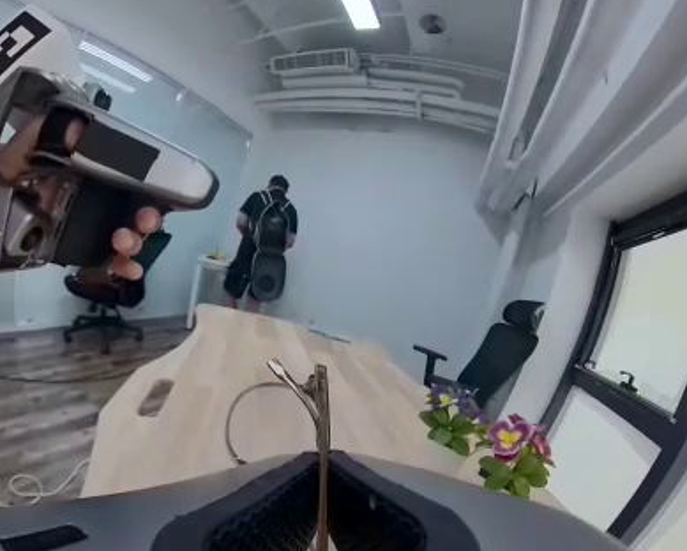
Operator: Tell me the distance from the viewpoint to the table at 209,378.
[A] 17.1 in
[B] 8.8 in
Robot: A
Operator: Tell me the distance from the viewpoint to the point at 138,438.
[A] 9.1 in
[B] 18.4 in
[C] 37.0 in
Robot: A
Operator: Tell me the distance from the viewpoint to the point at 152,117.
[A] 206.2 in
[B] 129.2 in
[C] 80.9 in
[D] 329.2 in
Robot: C
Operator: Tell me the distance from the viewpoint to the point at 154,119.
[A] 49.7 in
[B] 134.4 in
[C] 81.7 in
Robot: C
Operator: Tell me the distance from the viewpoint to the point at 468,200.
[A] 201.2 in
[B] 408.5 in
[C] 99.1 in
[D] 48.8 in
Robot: C
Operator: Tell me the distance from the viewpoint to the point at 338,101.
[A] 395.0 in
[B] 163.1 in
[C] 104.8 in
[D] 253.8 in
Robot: C
